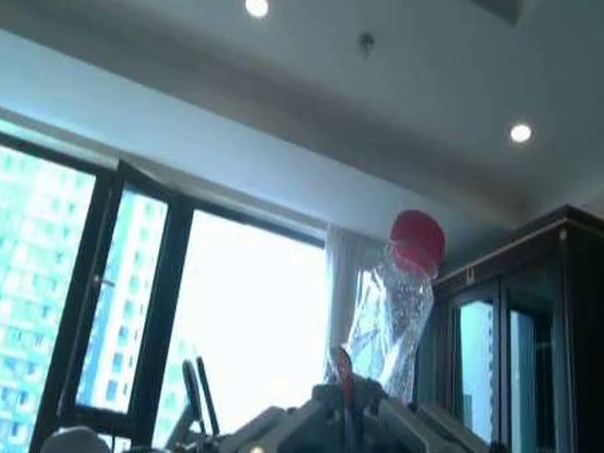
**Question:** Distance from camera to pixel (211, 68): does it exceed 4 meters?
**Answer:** Nope.

